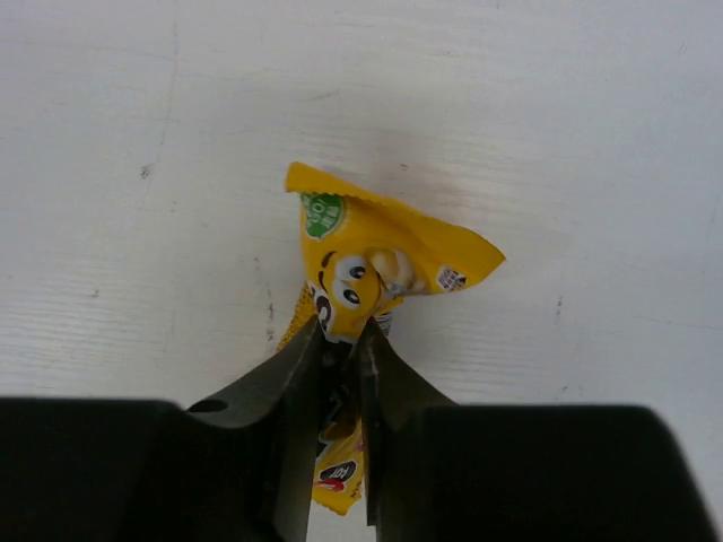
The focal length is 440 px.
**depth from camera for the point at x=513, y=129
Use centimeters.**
Roughly 14.5 centimeters.

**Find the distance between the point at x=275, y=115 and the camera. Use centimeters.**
Roughly 14.9 centimeters.

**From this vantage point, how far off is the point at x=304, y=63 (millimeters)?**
Roughly 145 millimeters.

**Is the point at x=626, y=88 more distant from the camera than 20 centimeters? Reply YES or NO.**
NO.

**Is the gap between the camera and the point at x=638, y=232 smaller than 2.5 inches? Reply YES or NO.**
NO.

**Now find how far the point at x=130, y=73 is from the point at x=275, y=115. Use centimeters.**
Roughly 5.1 centimeters.

